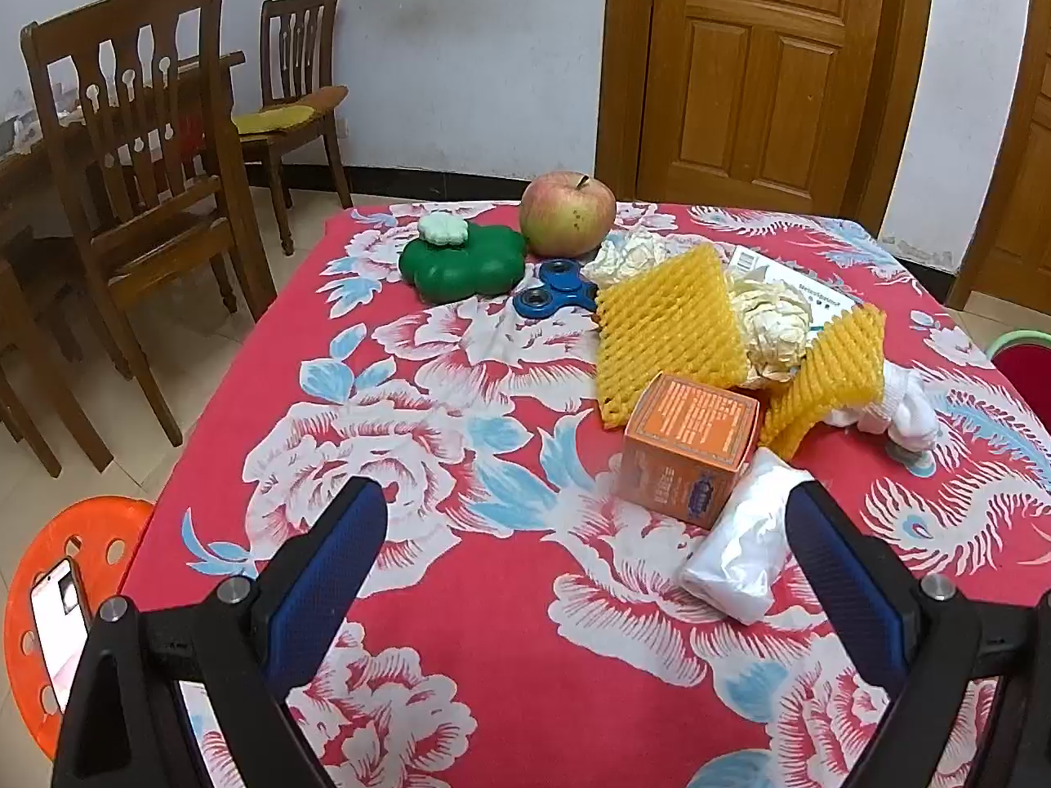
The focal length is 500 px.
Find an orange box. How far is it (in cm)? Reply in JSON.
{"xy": [689, 446], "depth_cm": 19.1}
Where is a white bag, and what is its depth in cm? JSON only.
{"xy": [746, 540], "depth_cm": 17.5}
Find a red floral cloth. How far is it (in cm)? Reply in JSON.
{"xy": [472, 658], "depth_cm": 15.7}
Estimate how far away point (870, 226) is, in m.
1.436
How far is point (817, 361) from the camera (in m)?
0.222
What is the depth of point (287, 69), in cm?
145.4
